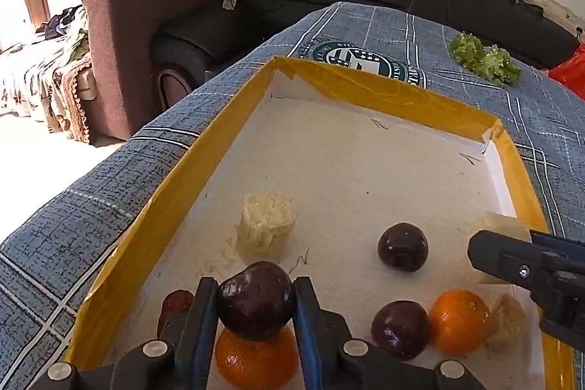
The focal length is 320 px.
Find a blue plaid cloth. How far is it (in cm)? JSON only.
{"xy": [14, 319], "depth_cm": 13.0}
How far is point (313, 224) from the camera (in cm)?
19.1
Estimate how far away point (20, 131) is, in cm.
156.0
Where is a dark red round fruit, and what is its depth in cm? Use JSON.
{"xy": [401, 329], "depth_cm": 12.4}
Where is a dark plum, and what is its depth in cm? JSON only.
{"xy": [255, 307], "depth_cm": 10.3}
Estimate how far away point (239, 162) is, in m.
0.221
